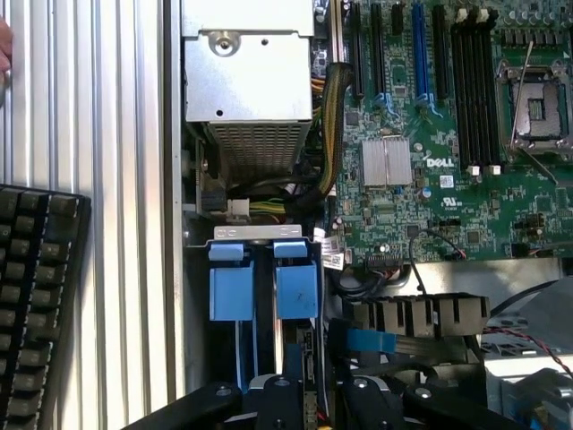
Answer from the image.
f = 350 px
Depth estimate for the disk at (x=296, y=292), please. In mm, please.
It's about 175 mm away.
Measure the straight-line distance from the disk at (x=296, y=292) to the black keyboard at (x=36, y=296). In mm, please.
About 234 mm apart.
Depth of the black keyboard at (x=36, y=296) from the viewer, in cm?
Somewhere near 28.1 cm.
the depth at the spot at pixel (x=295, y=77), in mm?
Roughly 174 mm.
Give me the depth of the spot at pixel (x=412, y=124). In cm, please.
It's 32.7 cm away.
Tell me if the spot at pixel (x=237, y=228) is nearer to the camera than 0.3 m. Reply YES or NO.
YES.
